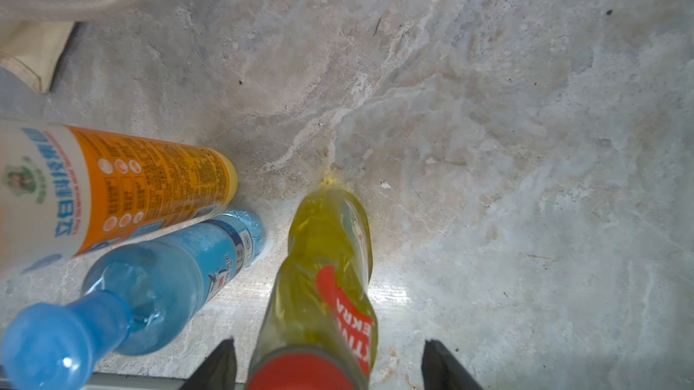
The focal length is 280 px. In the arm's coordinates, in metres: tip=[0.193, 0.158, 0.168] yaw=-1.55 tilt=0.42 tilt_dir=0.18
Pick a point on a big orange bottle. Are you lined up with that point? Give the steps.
Big orange bottle: pixel (60, 191)
Where the gripper would land: (349, 248)
Offset right in the image ≈ -0.094 m
Offset up in the image ≈ 0.053 m
Image right, in the arm's axes = (cos(yaw), sin(yaw)) = (cos(-1.55), sin(-1.55)) = (0.021, -1.000)
Image up, in the arm's axes = (-sin(yaw), cos(yaw)) = (1.000, 0.021)
Move = offset right × image right + offset up × image up = -0.094 × (0.021, -1.000) + 0.053 × (1.000, 0.021) = (0.051, 0.095) m
Goal = tip + move = (0.193, 0.158) + (0.051, 0.095) = (0.244, 0.253) m
Distance to move = √(0.051² + 0.095²) = 0.108 m
Lined up (within 0.02 m)? 0.108 ≥ 0.02, so no
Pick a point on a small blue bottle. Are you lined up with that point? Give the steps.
Small blue bottle: pixel (149, 284)
Where the gripper would land: (349, 248)
Offset right in the image ≈ -0.086 m
Offset up in the image ≈ 0.013 m (measured in the arm's xy plane; from this camera angle, the point appears below the landing spot)
Image right, in the arm's axes = (cos(yaw), sin(yaw)) = (cos(-1.55), sin(-1.55)) = (0.021, -1.000)
Image up, in the arm's axes = (-sin(yaw), cos(yaw)) = (1.000, 0.021)
Move = offset right × image right + offset up × image up = -0.086 × (0.021, -1.000) + 0.013 × (1.000, 0.021) = (0.011, 0.086) m
Goal = tip + move = (0.193, 0.158) + (0.011, 0.086) = (0.204, 0.244) m
Distance to move = √(0.011² + 0.086²) = 0.087 m
Lined up (within 0.02 m)? 0.087 ≥ 0.02, so no
